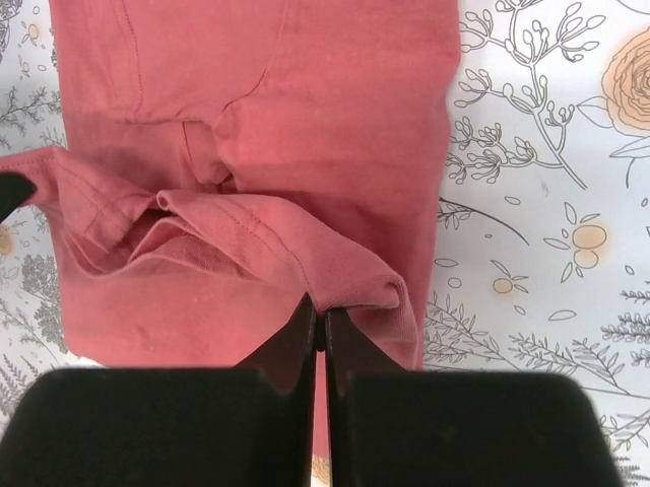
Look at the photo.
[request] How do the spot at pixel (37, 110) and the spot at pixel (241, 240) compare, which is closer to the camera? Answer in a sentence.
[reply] Of the spot at pixel (37, 110) and the spot at pixel (241, 240), the camera is closer to the spot at pixel (241, 240).
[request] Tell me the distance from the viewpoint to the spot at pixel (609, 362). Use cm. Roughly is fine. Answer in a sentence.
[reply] From where the picture was taken, the spot at pixel (609, 362) is about 18 cm away.
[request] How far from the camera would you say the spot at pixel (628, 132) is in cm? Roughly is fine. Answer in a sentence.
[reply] In this image, the depth of the spot at pixel (628, 132) is roughly 16 cm.
